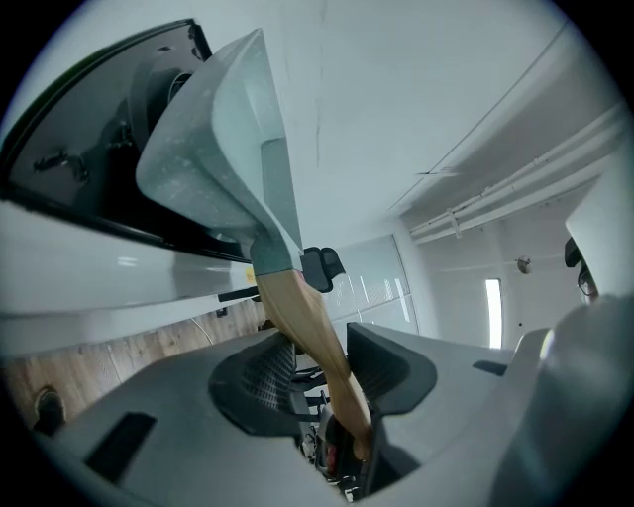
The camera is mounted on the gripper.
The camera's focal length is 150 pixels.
- How far apart, point to point, are the spot at [422, 323] and the spot at [365, 283]? (Unit: centimetres) Just the number.
= 143
- Out of the spot at [365, 283] and the spot at [354, 218], which is closer in?
= spot at [354, 218]
- Let me know the depth of the spot at [340, 228]. (Unit: centimetres) Just the number.
= 215
- Which lies at a shorter distance from the camera: the spot at [304, 202] or the spot at [400, 206]?
= spot at [304, 202]
